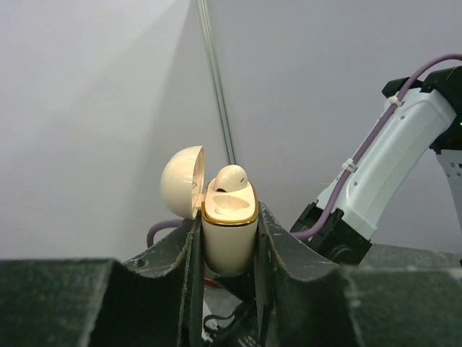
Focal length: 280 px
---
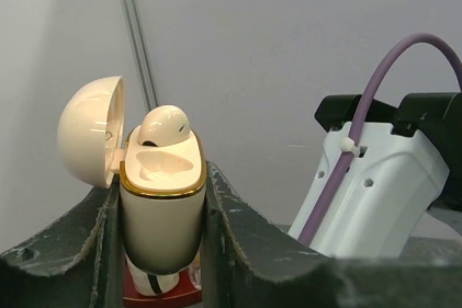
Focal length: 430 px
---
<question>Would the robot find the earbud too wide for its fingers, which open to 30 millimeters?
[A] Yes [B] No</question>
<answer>B</answer>
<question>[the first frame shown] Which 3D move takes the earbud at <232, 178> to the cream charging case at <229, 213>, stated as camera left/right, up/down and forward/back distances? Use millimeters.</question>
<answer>left by 1 millimeter, down by 14 millimeters, back by 15 millimeters</answer>
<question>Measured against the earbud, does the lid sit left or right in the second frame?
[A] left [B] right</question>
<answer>A</answer>
